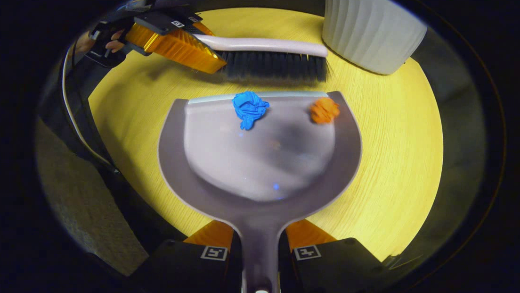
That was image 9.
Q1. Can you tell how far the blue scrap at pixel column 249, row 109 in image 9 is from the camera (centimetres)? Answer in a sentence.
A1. The camera sees the blue scrap at pixel column 249, row 109 in image 9 at a depth of 17.5 cm.

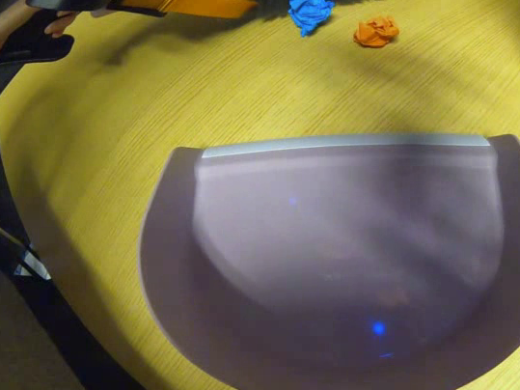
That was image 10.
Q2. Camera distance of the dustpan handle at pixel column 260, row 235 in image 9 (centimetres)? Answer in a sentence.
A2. The dustpan handle at pixel column 260, row 235 in image 9 appears at a camera distance of 9.8 cm.

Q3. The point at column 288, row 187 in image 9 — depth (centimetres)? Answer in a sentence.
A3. The distance from the camera to the point at column 288, row 187 in image 9 comes out to 16.5 cm.

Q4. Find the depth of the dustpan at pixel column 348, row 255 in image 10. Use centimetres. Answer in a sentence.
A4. The depth at the dustpan at pixel column 348, row 255 in image 10 is 16.3 cm.

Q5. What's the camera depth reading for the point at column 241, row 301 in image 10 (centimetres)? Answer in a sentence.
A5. From where the picture was taken, the point at column 241, row 301 in image 10 is about 16.8 cm away.

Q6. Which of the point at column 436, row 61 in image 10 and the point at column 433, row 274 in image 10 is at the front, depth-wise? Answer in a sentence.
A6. Of the two, the point at column 436, row 61 in image 10 and the point at column 433, row 274 in image 10, the one nearest the camera is the point at column 433, row 274 in image 10.

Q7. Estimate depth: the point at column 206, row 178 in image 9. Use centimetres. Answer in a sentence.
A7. Seen from the camera, the point at column 206, row 178 in image 9 lies at a depth of 17.1 cm.

